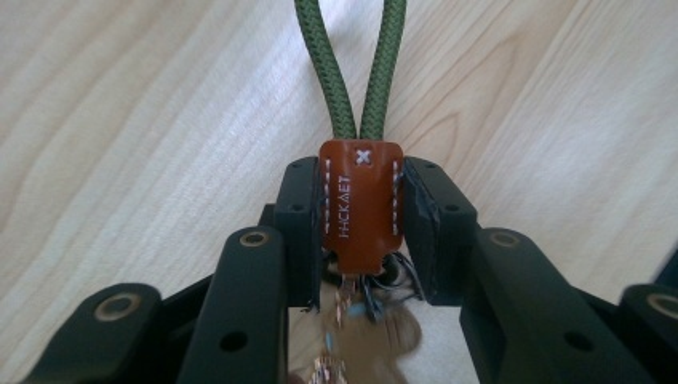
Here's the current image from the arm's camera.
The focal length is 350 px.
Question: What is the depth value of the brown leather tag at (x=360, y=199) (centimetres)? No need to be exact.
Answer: 9 centimetres

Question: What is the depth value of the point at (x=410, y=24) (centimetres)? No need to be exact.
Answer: 13 centimetres

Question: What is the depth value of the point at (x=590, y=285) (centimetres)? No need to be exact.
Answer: 13 centimetres

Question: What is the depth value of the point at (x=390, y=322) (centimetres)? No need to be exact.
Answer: 11 centimetres

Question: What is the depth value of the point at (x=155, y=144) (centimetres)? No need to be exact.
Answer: 13 centimetres

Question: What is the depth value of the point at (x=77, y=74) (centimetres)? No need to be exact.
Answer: 13 centimetres

